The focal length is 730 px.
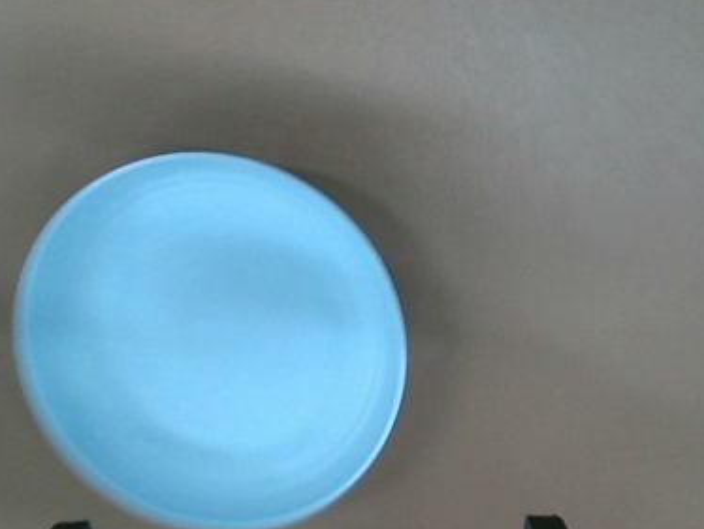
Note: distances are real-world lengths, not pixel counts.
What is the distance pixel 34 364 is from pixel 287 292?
134 millimetres

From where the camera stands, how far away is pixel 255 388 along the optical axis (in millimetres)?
376

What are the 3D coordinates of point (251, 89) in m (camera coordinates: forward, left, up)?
(0.360, 0.050, 0.086)

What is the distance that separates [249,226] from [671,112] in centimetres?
20.9

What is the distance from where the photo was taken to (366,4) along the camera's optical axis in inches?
13.61

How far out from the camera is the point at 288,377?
37.3 centimetres

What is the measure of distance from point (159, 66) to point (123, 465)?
0.20 metres

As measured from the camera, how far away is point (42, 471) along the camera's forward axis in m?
0.40

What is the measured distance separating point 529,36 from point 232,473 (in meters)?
0.27

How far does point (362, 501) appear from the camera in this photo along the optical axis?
392 mm

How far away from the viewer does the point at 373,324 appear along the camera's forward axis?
358mm

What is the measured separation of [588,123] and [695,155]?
0.174 ft

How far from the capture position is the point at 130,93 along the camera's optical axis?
0.36m

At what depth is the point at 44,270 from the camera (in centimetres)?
35.8

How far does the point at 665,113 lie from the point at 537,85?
62mm

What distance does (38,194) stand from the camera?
37.4 cm

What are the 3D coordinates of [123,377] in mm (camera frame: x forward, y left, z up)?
(380, 119, -59)

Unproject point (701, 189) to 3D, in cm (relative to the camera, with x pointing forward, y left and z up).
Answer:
(34.7, -16.8, 3.6)
